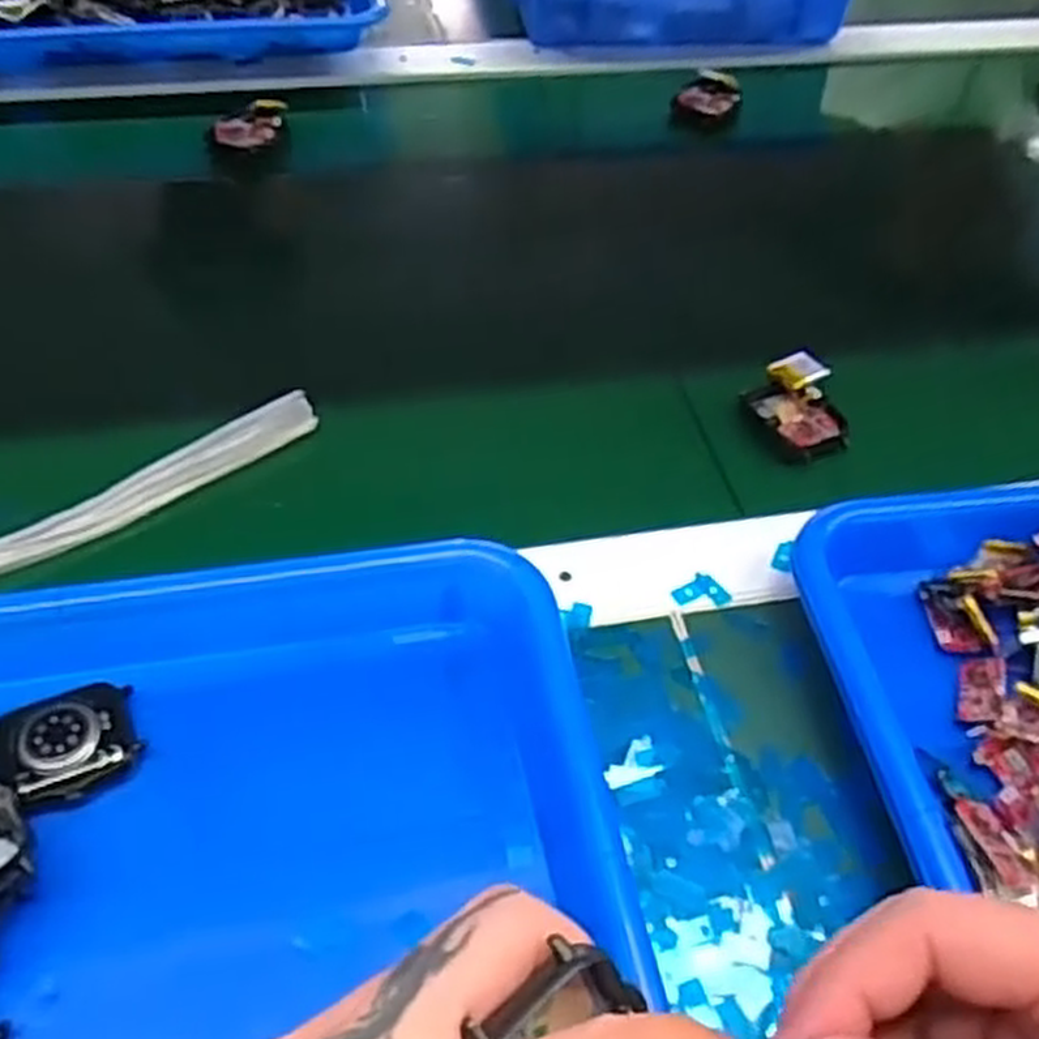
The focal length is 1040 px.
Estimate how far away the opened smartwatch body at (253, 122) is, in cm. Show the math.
Edges: (212, 144), (288, 106)
Physical size ~ 4.9 cm
Size in the image = sqrt((288 - 212)**2 + (144 - 106)**2) = 85 px
Depth = focal length * physical size / size in the image = 1040 * 4.9 / 85 = 60.0 cm
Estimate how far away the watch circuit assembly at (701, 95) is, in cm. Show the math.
Edges: (671, 100), (742, 100)
Physical size ~ 4.5 cm
Size in the image = 742 - 671 = 71 px
Depth = focal length * physical size / size in the image = 1040 * 4.5 / 71 = 65.9 cm
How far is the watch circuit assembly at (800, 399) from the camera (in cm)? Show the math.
Edges: (777, 359), (810, 461)
Physical size ~ 4.8 cm
Size in the image = sqrt((810 - 777)**2 + (461 - 359)**2) = 107 px
Depth = focal length * physical size / size in the image = 1040 * 4.8 / 107 = 46.7 cm
